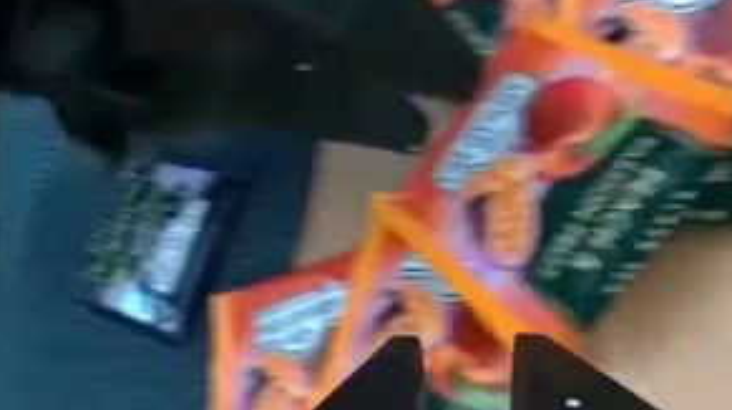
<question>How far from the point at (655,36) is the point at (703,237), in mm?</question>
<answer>I get 47 mm.</answer>
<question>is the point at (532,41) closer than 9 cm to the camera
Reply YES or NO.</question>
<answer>NO.</answer>
